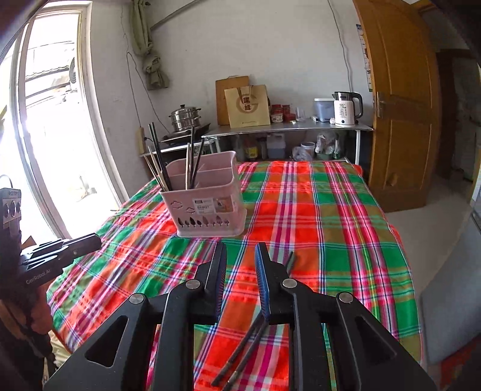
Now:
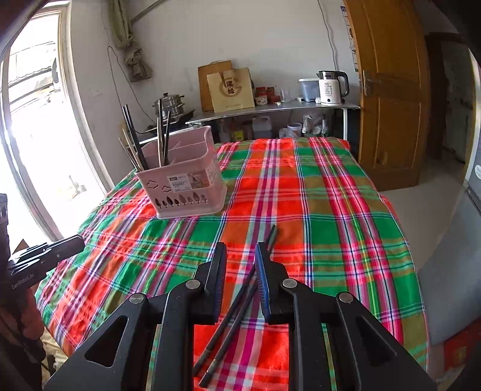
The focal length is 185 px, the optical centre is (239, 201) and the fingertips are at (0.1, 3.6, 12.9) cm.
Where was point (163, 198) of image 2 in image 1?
[186, 218]
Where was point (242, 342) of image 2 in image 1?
[260, 356]
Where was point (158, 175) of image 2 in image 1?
[184, 197]
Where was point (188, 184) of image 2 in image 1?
[212, 208]
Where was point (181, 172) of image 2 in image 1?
[207, 197]
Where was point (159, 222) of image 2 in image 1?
[180, 240]
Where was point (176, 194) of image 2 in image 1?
[199, 215]
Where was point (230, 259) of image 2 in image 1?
[251, 282]
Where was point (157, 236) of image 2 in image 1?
[179, 254]
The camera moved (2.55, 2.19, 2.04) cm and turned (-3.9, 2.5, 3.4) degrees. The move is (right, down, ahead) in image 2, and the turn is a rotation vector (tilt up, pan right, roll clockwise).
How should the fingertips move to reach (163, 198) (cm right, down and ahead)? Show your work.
Match in image 1: (186, 218)
Lens distortion: too large to triangulate
Depth ≈ 33.2 cm
Right of the camera ≈ -14.4 cm
Down from the camera ≈ -0.6 cm
From the fingertips = (right, down, depth) - fingertips = (-14.4, -0.6, 33.2) - (0.1, 3.6, 12.9) = (-14.5, -4.2, 20.3) cm
Between the fingers? no
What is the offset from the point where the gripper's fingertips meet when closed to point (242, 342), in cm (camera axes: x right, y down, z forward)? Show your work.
Match in image 1: (260, 356)
Lens distortion: too large to triangulate
Depth ≈ 15.2 cm
Right of the camera ≈ 0.3 cm
Down from the camera ≈ 14.7 cm
From the fingertips = (right, down, depth) - fingertips = (0.3, 14.7, 15.2) - (0.1, 3.6, 12.9) = (0.2, 11.1, 2.3) cm
Between the fingers? no
